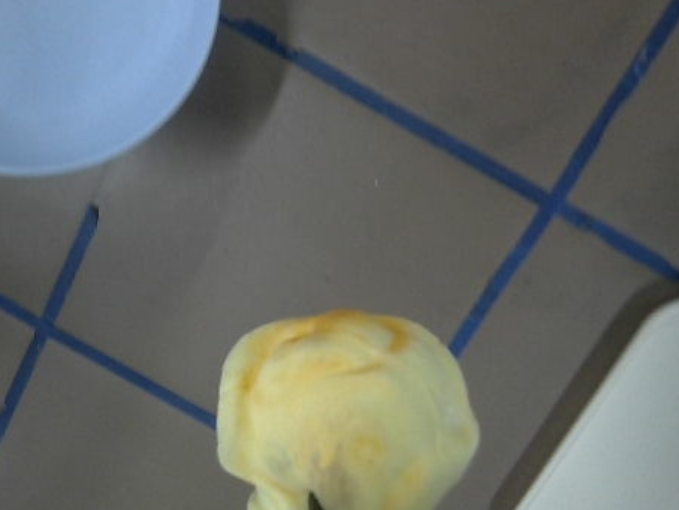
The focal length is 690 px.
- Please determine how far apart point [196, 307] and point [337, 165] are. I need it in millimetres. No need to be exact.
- Straight line: 133 mm.
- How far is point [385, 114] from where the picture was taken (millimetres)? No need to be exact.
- 418 mm from the camera.
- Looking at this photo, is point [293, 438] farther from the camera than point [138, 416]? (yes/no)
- no
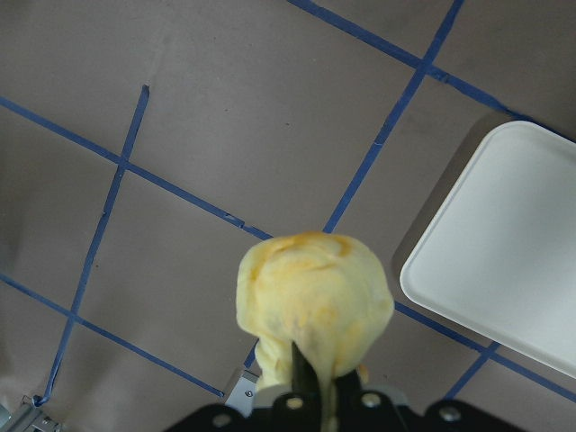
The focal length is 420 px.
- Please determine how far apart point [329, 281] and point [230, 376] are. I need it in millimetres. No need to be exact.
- Straight line: 448 mm.
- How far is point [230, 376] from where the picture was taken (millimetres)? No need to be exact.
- 567 mm from the camera.
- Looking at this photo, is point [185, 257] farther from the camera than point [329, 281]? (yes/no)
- yes
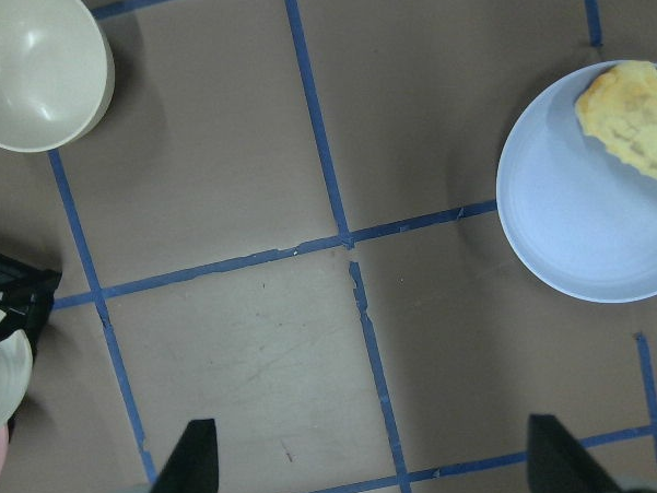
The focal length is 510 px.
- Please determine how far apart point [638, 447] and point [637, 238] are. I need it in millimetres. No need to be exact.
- Straight line: 200 mm.
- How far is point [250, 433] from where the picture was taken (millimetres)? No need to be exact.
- 491 mm from the camera.
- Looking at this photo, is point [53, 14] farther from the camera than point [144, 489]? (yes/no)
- no
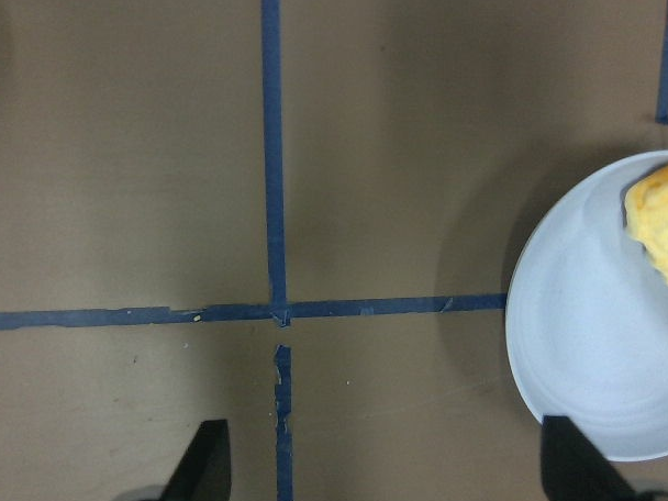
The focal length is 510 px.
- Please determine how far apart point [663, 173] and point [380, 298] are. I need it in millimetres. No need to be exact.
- Straight line: 185 mm.
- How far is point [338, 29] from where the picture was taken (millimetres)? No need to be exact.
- 283 mm from the camera.
